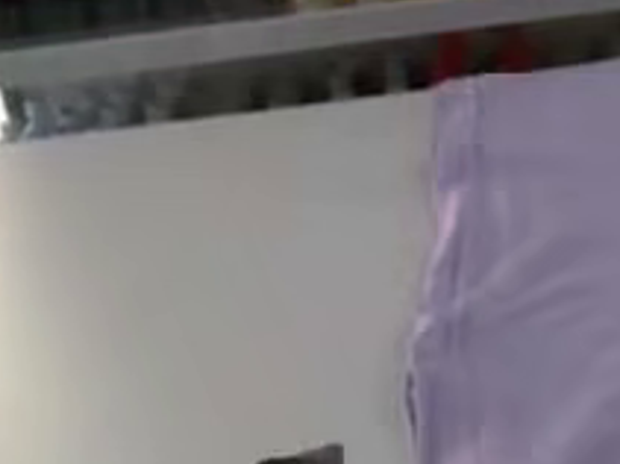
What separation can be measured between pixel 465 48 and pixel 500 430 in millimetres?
965

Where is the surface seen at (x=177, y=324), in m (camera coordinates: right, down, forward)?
(-0.047, 0.034, 0.377)

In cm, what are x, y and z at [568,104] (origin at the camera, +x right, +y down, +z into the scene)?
(13.4, -6.6, 48.5)

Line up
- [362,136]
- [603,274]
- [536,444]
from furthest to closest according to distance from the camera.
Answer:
[362,136] → [603,274] → [536,444]

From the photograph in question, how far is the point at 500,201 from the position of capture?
0.41 m

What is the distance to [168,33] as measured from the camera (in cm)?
106.9

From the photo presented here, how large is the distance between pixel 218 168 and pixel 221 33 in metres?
0.59

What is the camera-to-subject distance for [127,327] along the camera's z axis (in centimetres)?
38.1

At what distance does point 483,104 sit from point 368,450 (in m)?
0.27

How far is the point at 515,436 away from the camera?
0.28 meters

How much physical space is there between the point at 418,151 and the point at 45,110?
3.276ft

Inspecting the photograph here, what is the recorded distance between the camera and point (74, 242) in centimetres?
45.5

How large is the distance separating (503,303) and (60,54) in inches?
33.26

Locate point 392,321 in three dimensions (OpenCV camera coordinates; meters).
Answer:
(0.031, 0.032, 0.351)

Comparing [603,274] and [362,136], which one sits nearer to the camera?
[603,274]

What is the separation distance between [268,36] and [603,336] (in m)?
0.79

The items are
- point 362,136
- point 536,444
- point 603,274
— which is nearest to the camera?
point 536,444

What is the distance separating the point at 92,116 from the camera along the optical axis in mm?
1319

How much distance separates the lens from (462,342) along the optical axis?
33.0 cm

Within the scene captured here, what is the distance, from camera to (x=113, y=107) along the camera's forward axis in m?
1.31

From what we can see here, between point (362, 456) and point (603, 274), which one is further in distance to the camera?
point (603, 274)

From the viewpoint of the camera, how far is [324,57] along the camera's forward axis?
4.305 ft

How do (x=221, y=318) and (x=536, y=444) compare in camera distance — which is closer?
(x=536, y=444)
